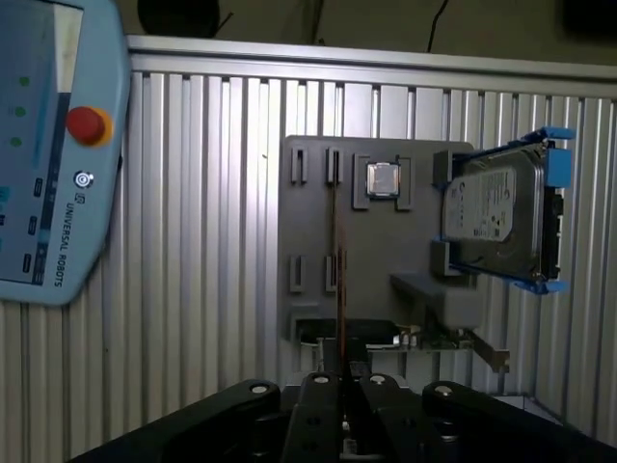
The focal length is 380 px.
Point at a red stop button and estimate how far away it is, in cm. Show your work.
Location: (84, 122)
Edge pixels: (73, 137), (98, 112)
Size in the image = sqrt((98 - 73)**2 + (137 - 112)**2) = 35 px
Actual size ~ 3.0 cm
Distance = focal length * actual size / size in the image = 380 * 3.0 / 35 = 32.6 cm
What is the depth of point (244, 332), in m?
0.41
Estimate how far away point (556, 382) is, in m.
0.44
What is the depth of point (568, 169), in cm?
26.1
